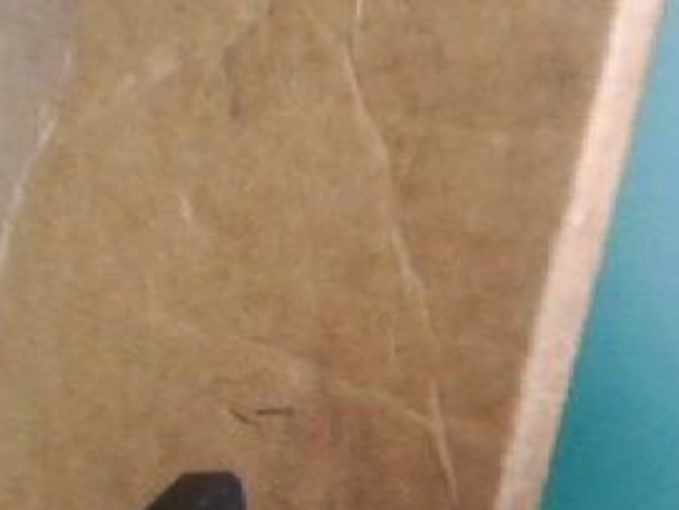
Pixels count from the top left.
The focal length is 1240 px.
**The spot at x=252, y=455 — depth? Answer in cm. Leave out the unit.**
13.6

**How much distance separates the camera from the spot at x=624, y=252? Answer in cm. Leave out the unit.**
22.2

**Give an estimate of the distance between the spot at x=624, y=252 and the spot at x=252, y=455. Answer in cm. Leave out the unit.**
10.8

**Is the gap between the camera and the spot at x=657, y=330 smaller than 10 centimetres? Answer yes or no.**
No.

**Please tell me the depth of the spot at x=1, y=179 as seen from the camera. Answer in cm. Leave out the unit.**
23.9

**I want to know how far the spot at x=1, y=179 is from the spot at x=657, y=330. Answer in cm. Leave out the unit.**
12.4

